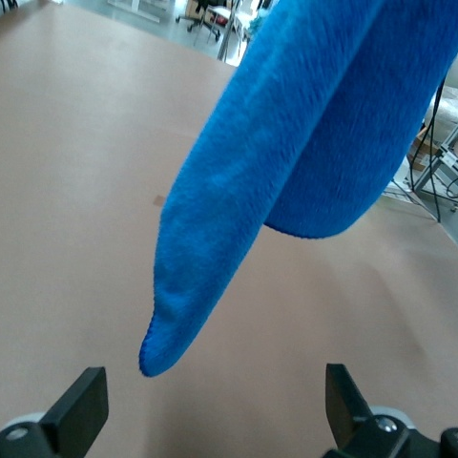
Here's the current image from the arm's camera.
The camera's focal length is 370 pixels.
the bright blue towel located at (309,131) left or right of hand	Right
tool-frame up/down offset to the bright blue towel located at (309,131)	Up by 10 centimeters
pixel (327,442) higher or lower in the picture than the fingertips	Lower
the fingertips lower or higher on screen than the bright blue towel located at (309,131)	Lower
